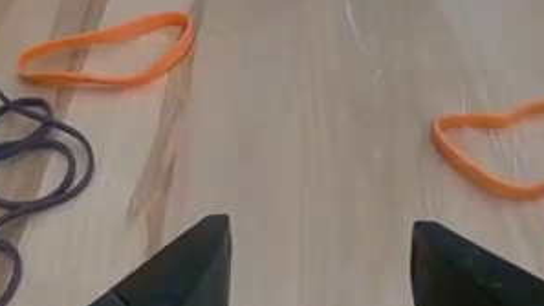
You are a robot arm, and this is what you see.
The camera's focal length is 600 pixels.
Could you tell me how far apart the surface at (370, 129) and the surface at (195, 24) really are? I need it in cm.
Best guess: 9.8 centimeters.

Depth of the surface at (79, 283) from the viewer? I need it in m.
About 0.190 meters from the camera.

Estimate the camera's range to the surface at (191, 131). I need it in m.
The depth is 0.231 meters.

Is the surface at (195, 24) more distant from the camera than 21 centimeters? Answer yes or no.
Yes.

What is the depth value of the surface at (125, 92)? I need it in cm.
24.4 centimeters or so.

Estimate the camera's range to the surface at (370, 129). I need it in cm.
Close to 23.0 centimeters.

